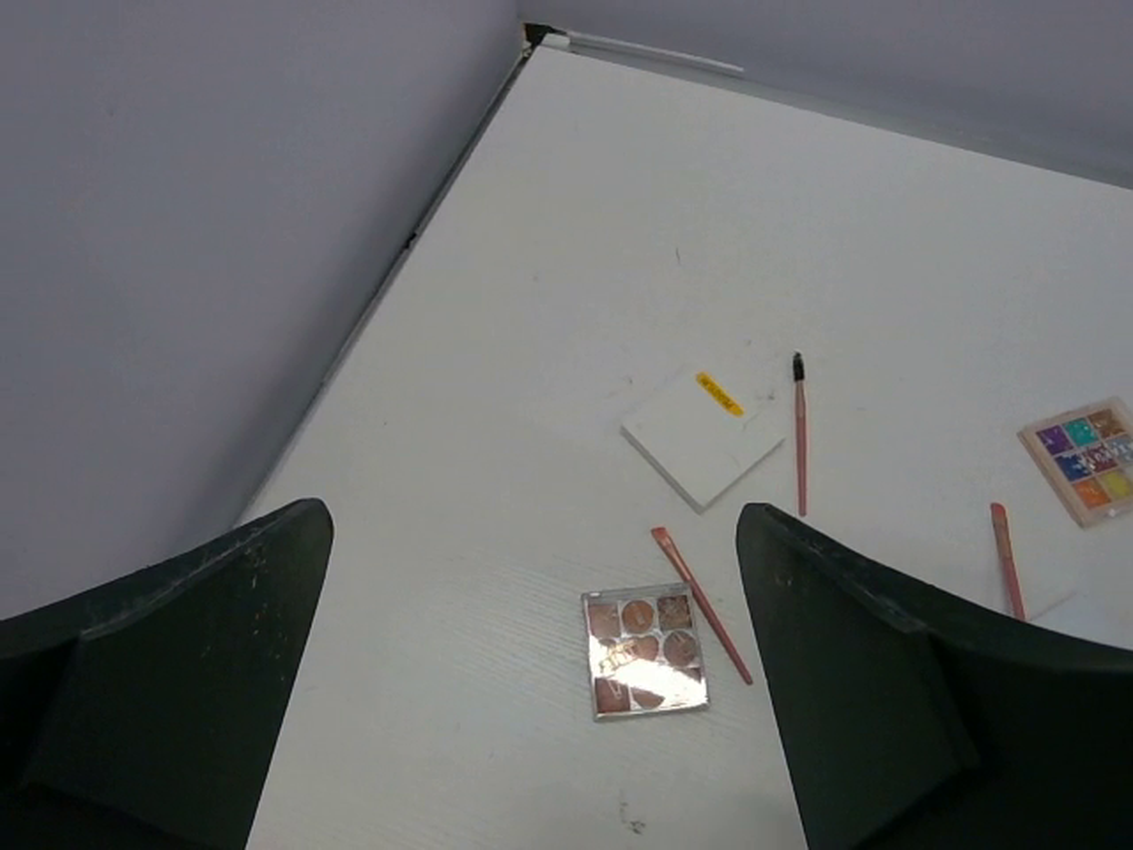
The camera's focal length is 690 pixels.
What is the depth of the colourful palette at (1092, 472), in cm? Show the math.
Physical size ~ 7.2 cm
Endpoints: (1069, 411), (1110, 517)
Apparent size = sqrt((1110 - 1069)**2 + (517 - 411)**2) = 114 px
Distance = focal length * physical size / apparent size = 690 * 7.2 / 114 = 43.6 cm
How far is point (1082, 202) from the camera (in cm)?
53.2
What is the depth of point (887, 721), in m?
0.083
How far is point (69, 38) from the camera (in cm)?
27.3
